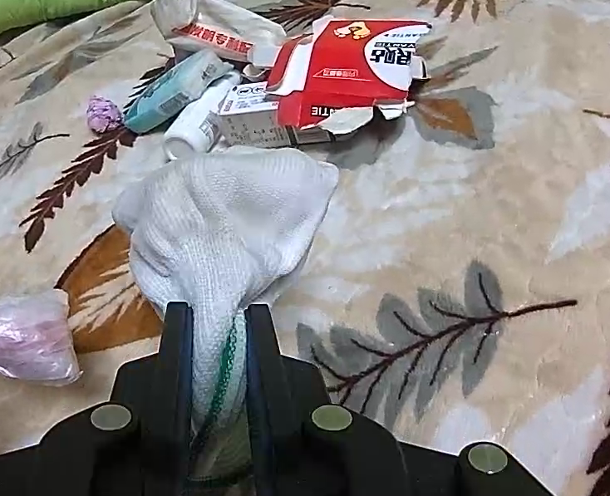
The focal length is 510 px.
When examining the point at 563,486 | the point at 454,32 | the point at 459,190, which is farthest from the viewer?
the point at 454,32

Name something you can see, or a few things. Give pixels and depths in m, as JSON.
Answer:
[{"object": "white knitted glove", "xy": [228, 226], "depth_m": 0.126}]

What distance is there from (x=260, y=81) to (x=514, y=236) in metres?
0.190

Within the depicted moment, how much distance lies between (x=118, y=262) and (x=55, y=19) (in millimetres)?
513

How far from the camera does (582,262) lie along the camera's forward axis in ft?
0.676

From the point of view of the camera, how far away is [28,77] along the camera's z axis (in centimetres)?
49.4

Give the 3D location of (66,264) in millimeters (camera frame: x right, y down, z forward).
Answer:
(-142, 12, 283)

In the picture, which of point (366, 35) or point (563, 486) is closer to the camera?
point (563, 486)

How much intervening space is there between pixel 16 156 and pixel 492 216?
0.380m

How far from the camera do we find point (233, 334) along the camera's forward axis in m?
0.113

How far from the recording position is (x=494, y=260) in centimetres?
22.1

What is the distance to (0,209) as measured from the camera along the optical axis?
335mm

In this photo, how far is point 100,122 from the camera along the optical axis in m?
0.371

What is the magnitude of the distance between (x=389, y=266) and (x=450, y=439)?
86mm

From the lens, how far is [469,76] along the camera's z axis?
1.043 ft

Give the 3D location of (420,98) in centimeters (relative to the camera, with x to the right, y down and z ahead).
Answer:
(7.8, -9.5, 31.8)

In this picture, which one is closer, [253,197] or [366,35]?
[253,197]

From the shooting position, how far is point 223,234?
0.124 m
